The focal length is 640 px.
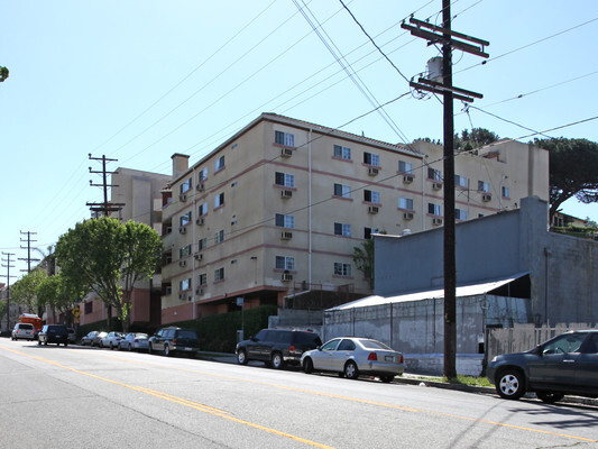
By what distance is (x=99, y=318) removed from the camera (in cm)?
7553

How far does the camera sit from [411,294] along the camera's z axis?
98.5 feet

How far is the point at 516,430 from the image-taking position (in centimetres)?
917

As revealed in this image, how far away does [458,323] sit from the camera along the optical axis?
78.3 ft

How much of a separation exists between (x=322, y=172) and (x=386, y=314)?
65.8ft

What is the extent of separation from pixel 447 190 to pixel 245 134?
28.2 metres

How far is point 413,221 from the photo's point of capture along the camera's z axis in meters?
50.6

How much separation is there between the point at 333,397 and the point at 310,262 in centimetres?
3195

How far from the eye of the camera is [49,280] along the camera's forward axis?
7777 centimetres

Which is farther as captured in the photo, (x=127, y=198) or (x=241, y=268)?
(x=127, y=198)

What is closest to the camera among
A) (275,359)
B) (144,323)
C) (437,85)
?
(437,85)

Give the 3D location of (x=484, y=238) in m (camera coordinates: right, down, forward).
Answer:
(8.00, 0.60, 27.35)

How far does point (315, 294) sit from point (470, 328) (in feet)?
62.4

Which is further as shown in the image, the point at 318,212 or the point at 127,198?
the point at 127,198

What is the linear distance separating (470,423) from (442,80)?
13.7m

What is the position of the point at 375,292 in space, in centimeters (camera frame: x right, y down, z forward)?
(409, 364, 3406)

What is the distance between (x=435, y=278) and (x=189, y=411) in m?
21.6

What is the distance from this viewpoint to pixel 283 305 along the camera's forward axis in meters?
42.1

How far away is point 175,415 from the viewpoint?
1017cm

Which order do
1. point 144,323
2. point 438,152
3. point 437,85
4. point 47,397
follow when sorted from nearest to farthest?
point 47,397
point 437,85
point 438,152
point 144,323

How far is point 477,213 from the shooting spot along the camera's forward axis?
180ft

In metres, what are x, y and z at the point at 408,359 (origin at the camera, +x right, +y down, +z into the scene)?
(4.47, 5.49, 25.79)

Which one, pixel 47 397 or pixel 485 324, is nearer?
pixel 47 397
